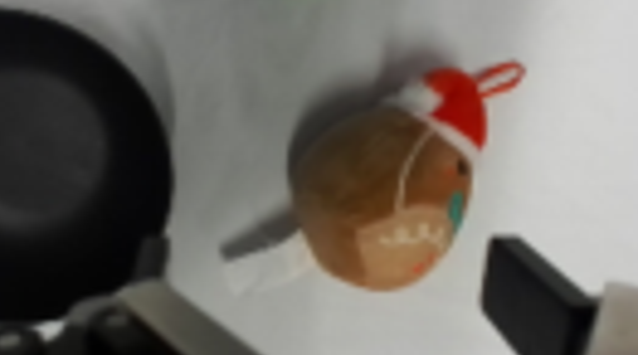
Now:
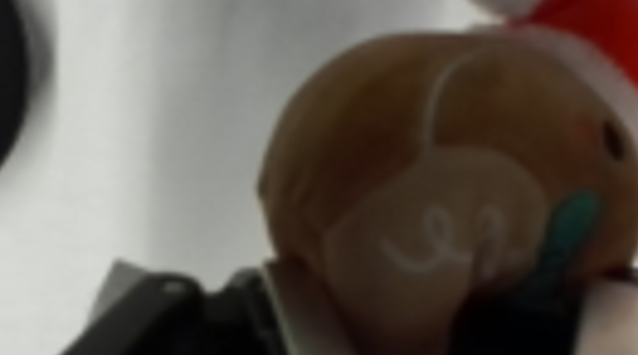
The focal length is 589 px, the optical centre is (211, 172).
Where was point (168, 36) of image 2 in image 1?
[276, 123]
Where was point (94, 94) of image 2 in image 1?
[207, 179]
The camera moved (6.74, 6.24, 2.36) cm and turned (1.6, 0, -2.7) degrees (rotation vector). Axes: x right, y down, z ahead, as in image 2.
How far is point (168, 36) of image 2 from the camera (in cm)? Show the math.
Same point in image 1: (276, 123)
Lens distortion: small
Corrected for the turn = (276, 123) rotated by (-1.6, 0, 2.7) degrees = (278, 143)
Shift in x = 278 - 168 = 110 px
Pixels from centre = 278 - 211 = 67 px
Depth = (focal length · move right - pixels from centre · move ahead) / shift = (589 · 6.74 - 67 · 2.36) / 110 = (3969.86 - 158.12) / 110 = 3811.74 / 110 = 34.7 cm
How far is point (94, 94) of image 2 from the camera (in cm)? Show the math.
Same point in image 1: (207, 179)
Lens distortion: small
Corrected for the turn = (207, 179) rotated by (-1.6, 0, 2.7) degrees = (206, 195)
Shift in x = 206 - 94 = 112 px
Pixels from centre = 206 - 211 = -5 px
Depth = (focal length · move right - pixels from centre · move ahead) / shift = (589 · 6.74 - (-5) · 2.36) / 112 = (3969.86 - (-11.8)) / 112 = 3981.66 / 112 = 35.6 cm
